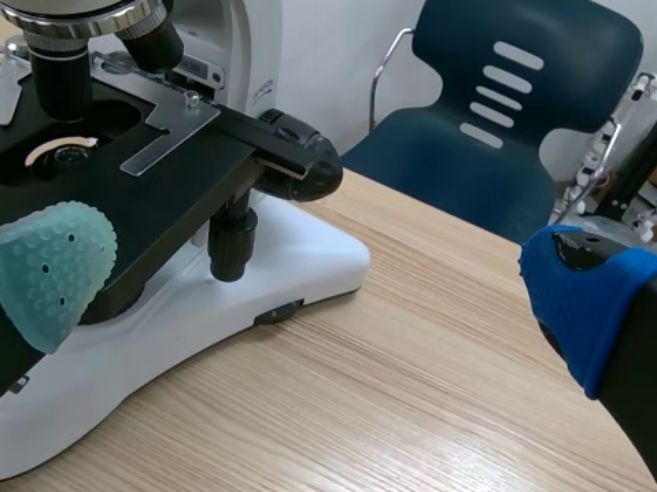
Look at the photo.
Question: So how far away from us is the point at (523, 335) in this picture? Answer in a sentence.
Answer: That's 46.1 cm.

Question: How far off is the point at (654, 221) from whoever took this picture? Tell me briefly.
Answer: Estimated at 169.9 cm.

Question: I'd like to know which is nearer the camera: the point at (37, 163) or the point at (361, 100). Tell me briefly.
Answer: Going with the point at (37, 163).

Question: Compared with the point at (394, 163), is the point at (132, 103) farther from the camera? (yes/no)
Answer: No

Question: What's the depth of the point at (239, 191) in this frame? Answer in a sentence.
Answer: That's 27.6 cm.

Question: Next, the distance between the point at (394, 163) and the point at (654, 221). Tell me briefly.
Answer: Somewhere around 109.1 cm.

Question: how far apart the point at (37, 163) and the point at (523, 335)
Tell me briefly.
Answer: Close to 38.8 cm.

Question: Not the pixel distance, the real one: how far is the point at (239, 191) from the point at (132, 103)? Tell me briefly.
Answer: Best guess: 7.1 cm.

